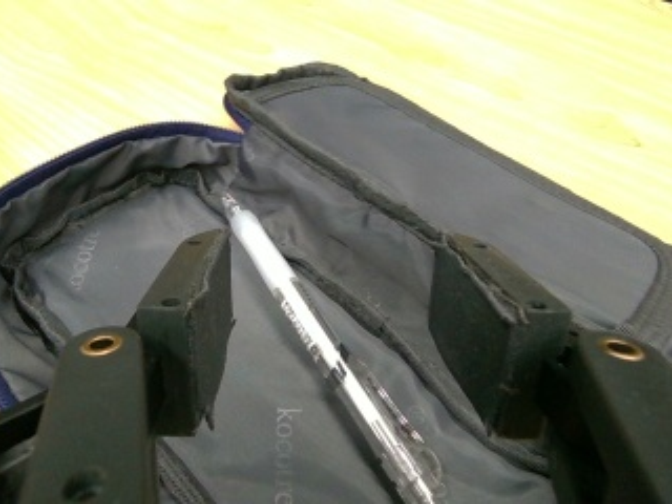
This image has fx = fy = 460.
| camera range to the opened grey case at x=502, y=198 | 8 inches. |
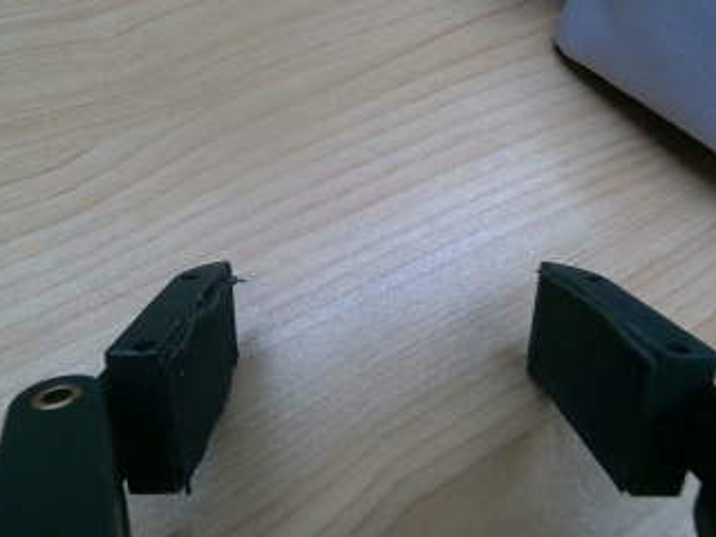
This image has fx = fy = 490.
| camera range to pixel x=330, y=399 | 4 inches. |
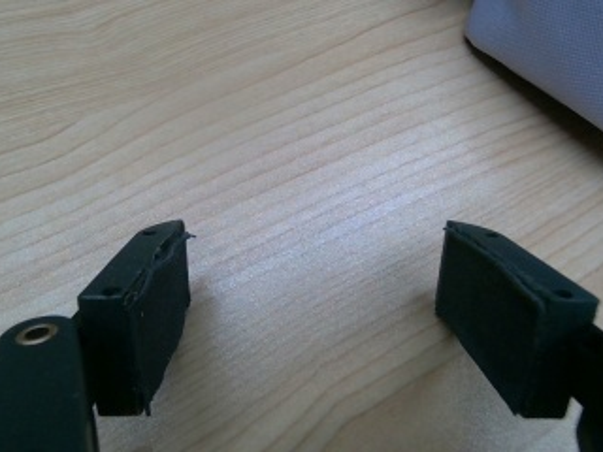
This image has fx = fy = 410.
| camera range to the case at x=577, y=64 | 5 inches. |
